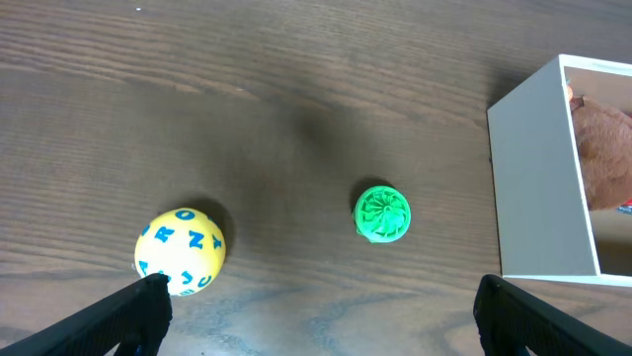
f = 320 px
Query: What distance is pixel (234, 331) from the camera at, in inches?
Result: About 10.7 inches.
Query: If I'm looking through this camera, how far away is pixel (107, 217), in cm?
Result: 28.5 centimeters.
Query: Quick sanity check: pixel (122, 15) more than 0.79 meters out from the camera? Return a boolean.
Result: False
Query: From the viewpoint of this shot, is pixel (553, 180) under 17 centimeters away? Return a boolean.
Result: False
